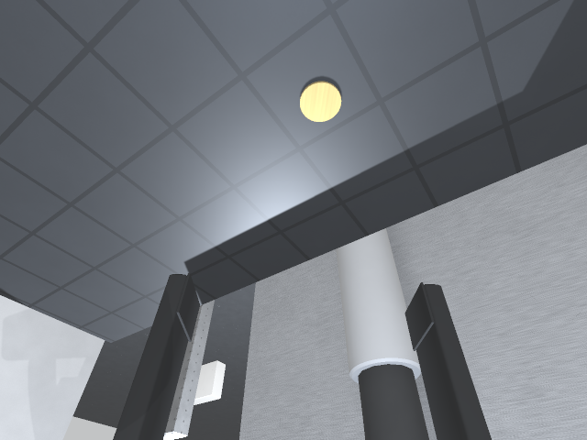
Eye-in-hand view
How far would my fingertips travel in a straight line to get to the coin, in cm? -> ~11.7 centimeters.
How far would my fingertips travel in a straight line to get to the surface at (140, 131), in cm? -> ~15.4 centimeters.
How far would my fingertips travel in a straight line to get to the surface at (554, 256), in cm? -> ~44.5 centimeters.
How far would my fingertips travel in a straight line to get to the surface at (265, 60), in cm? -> ~12.6 centimeters.
